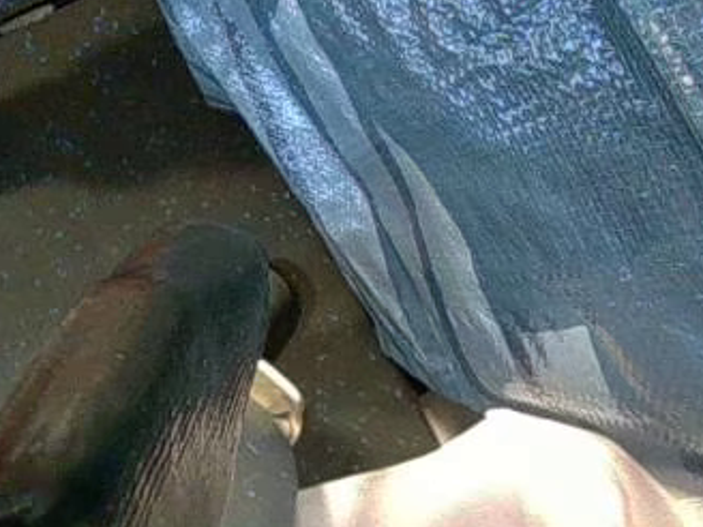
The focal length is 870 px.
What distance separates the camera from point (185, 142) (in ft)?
2.144

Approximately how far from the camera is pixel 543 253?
220 mm

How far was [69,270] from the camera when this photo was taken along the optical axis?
0.664 metres

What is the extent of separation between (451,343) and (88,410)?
273 millimetres

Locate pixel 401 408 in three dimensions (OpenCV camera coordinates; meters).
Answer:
(0.040, 0.111, 0.665)

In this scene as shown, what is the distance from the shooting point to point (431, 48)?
0.654 ft

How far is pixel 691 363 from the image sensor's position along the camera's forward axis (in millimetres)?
201

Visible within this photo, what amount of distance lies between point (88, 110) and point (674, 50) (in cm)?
58.1

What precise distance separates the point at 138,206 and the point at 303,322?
149 mm

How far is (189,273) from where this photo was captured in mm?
84

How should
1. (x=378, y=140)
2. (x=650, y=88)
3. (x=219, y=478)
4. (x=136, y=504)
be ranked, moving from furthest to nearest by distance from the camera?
(x=378, y=140) → (x=650, y=88) → (x=219, y=478) → (x=136, y=504)

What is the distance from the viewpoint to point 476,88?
19.4 centimetres

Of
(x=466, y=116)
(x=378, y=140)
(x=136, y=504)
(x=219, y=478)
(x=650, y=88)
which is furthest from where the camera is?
(x=378, y=140)

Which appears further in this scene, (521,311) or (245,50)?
(245,50)

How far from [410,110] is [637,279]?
7.7 cm

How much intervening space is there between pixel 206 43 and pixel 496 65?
21.5 cm

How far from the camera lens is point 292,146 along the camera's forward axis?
360mm

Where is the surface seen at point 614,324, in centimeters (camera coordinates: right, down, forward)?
(6.7, 1.6, 21.7)

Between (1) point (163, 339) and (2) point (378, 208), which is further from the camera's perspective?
(2) point (378, 208)

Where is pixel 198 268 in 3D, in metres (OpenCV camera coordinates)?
(-0.015, 0.000, 0.085)

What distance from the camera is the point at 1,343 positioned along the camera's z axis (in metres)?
0.669

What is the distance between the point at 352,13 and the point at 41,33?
1.657ft

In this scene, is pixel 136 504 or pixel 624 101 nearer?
pixel 136 504
